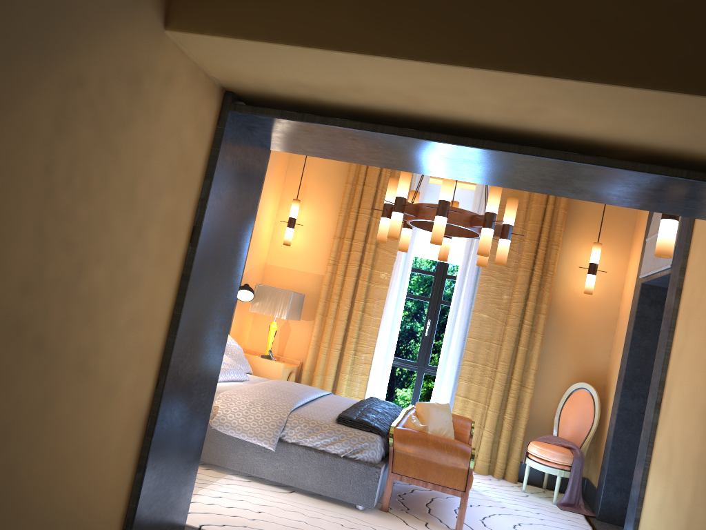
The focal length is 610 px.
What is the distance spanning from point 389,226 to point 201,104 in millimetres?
2562

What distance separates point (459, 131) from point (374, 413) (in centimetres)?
278

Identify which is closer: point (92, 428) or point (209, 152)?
point (92, 428)

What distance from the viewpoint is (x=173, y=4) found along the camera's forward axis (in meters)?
2.23

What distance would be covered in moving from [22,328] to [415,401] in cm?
550

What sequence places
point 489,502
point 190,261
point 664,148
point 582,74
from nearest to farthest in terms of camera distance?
point 582,74
point 664,148
point 190,261
point 489,502

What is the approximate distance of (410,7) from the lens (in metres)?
2.05

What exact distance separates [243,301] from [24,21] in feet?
17.0

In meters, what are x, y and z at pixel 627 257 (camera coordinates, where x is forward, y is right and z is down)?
(6.38, 2.87, -0.22)

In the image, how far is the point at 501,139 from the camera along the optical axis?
2625 millimetres

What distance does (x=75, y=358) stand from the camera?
2096mm

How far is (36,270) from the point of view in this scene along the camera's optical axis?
1.83 meters

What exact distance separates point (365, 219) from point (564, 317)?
236 centimetres

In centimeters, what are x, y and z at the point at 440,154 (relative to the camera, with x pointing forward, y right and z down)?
(273, 39, -55)

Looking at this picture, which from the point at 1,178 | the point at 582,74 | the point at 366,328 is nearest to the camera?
the point at 1,178

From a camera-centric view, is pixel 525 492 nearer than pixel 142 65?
No

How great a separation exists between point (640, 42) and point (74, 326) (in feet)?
6.70

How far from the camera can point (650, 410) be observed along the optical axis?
455 centimetres

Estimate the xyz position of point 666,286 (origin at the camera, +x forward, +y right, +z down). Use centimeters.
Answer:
(546, 280, 8)

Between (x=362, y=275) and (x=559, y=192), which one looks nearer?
(x=559, y=192)

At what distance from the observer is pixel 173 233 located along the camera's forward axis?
101 inches

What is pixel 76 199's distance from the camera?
1941mm

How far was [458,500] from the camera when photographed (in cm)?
506
